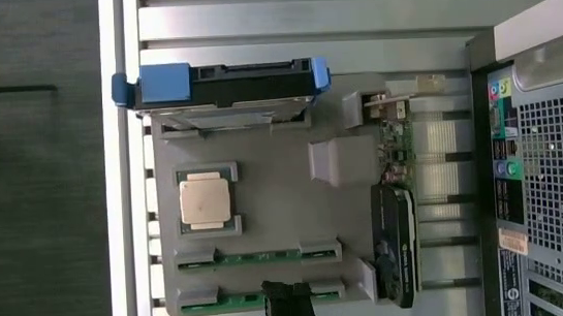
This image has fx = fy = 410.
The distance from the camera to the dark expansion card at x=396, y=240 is 30.4 cm.
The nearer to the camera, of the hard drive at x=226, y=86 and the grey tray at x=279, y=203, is the hard drive.
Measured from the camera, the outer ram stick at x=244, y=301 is 35.4 cm away.
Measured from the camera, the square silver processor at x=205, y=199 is 35.6 cm away.
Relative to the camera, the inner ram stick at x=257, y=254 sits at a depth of 36.2 cm.
